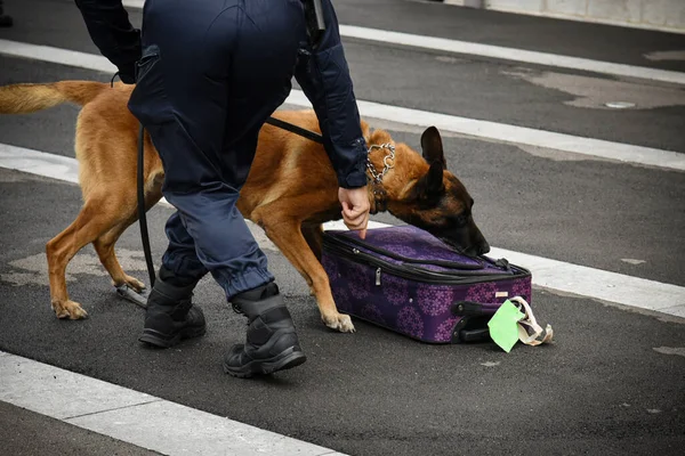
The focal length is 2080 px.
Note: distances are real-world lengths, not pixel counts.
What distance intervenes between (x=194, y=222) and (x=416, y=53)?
14.9 metres

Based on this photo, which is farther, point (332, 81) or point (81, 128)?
point (81, 128)

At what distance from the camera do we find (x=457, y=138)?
16.2 meters

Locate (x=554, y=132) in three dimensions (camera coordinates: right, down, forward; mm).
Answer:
(1709, -769, 16752)

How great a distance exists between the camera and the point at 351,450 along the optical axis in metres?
7.14

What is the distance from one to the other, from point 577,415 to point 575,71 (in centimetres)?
1380

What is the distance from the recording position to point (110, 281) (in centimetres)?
1039

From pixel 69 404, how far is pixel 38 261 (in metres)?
3.13

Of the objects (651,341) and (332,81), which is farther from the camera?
(651,341)

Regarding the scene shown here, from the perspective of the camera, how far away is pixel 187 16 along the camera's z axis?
24.2 feet

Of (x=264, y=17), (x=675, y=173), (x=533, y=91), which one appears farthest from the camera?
(x=533, y=91)

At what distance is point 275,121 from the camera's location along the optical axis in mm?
8890

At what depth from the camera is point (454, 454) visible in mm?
7144

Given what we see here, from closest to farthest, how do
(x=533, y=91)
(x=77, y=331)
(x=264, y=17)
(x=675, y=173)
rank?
(x=264, y=17)
(x=77, y=331)
(x=675, y=173)
(x=533, y=91)

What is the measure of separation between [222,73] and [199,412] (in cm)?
126

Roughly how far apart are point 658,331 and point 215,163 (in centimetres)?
264

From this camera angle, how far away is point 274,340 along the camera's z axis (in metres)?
7.93

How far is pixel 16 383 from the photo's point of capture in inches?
319

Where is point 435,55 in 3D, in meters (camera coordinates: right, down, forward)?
(1.00, -1.86, 22.35)

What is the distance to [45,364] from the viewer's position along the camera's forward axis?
27.8ft

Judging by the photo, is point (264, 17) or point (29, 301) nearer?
point (264, 17)

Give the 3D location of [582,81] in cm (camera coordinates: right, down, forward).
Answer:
(237, -145, 2047)

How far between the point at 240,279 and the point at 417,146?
26.0 ft
